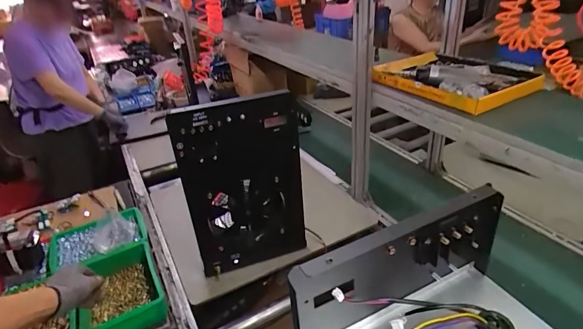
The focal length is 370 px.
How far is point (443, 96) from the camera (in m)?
1.02
